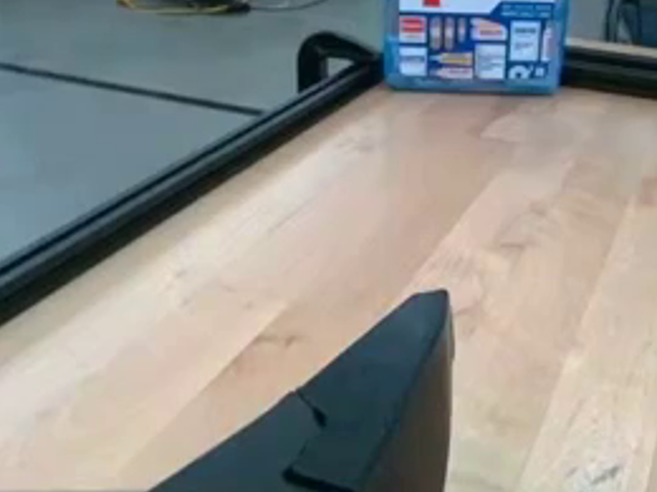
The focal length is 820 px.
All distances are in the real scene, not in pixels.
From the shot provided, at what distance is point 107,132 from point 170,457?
2821 millimetres

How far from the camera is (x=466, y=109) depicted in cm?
68.8

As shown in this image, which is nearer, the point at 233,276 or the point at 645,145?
the point at 233,276

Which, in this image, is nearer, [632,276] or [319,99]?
[632,276]

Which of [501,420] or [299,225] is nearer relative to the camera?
[501,420]

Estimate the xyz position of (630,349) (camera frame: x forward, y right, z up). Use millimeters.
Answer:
(384, 146, -51)

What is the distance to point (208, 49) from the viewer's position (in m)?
3.90

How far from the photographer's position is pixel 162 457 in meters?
0.34

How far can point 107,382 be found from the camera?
0.39m

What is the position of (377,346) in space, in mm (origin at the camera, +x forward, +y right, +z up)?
(88, 5, -10)

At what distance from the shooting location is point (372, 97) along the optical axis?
2.353 ft

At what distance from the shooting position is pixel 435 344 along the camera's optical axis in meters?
0.09

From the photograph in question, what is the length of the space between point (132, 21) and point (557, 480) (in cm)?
436.4

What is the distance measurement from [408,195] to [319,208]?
2.32 inches

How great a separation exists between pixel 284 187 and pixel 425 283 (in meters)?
0.15

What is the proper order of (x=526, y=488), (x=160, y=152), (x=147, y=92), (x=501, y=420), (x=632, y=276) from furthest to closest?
(x=147, y=92)
(x=160, y=152)
(x=632, y=276)
(x=501, y=420)
(x=526, y=488)

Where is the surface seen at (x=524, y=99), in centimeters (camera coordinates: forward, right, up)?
(70.6, 17.4, 13.0)

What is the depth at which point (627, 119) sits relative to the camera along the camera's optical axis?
0.66m

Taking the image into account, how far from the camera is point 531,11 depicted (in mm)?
672

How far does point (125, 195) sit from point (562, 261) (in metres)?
0.26

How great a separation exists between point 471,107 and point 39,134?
2596 millimetres

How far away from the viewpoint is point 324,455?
6.5 cm

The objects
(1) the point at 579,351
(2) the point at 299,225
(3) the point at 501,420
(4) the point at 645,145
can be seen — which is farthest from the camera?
(4) the point at 645,145
